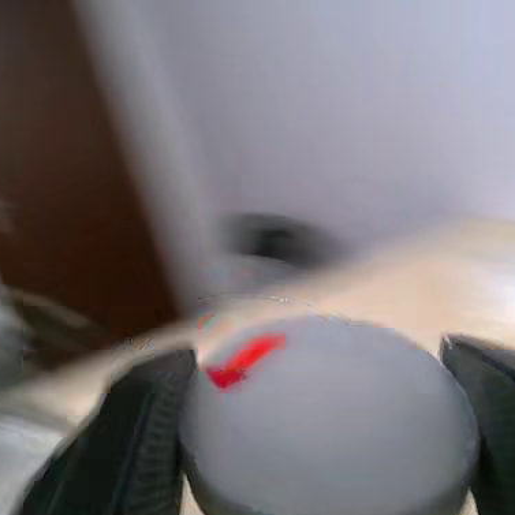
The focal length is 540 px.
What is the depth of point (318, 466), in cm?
7.8
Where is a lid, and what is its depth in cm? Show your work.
Pixel: (327, 437)
Endpoints: (182, 416), (474, 472)
Apparent size = √((474 - 182)² + (472 - 416)²) = 297 px
Actual size ≈ 4.5 cm
Depth = focal length × actual size / apparent size = 540 × 4.5 / 297 = 8.2 cm
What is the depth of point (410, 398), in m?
0.09
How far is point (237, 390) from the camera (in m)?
0.09
